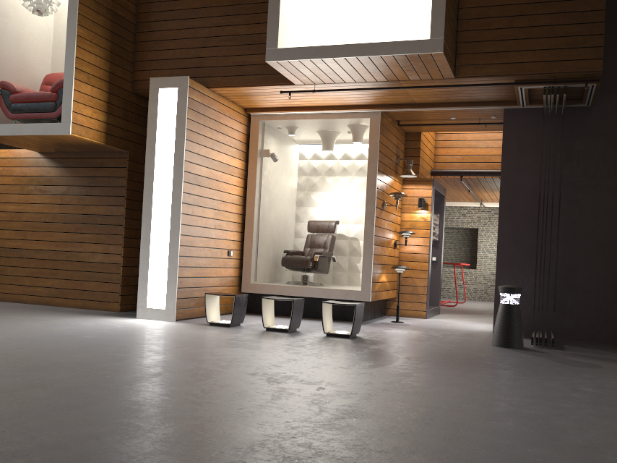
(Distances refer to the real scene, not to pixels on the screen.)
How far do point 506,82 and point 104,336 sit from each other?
528cm

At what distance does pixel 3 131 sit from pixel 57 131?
85cm

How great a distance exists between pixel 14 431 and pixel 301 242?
8.36 m

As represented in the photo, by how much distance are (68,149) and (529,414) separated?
7.44m

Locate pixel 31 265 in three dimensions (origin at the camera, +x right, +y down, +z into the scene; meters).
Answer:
(-4.04, 0.49, 9.47)

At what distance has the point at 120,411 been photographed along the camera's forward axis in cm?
339

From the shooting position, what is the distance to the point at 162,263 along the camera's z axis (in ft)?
26.7

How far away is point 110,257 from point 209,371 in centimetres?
482

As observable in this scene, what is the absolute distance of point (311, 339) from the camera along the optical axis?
6879 millimetres

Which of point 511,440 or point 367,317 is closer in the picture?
point 511,440

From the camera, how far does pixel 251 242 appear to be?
9656 mm

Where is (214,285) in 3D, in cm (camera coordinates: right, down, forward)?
(-131, 75, 897)

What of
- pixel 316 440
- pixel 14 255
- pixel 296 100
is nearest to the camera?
pixel 316 440

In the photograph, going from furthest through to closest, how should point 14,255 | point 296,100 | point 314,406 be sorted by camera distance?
1. point 14,255
2. point 296,100
3. point 314,406

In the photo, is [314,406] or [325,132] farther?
[325,132]

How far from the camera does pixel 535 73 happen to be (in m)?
7.18

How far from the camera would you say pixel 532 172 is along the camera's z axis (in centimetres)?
845

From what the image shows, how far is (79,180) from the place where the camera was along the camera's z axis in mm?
9267

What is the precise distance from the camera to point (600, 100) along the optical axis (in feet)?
27.0

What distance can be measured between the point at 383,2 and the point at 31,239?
19.8 ft

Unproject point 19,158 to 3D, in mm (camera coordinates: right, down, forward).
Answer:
(-4280, -1070, 9666)

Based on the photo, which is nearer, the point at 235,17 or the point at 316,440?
the point at 316,440

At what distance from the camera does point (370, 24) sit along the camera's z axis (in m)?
8.71
